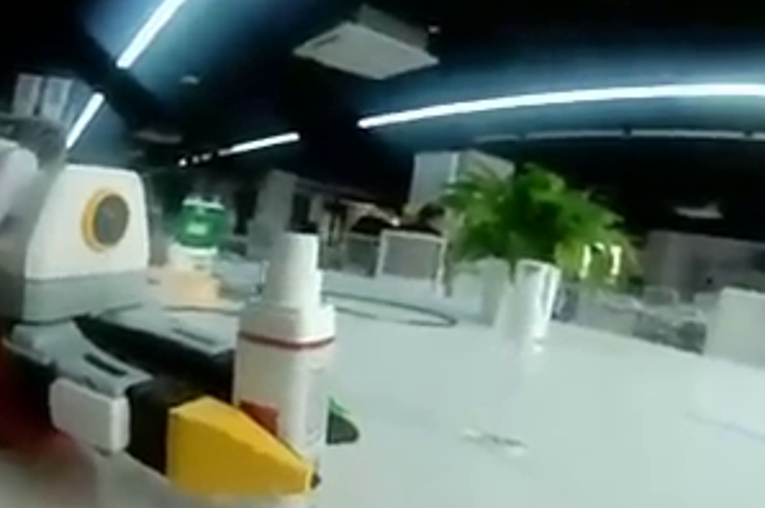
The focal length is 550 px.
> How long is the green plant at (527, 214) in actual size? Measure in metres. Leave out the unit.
0.340
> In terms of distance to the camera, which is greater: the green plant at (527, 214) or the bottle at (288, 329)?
green plant
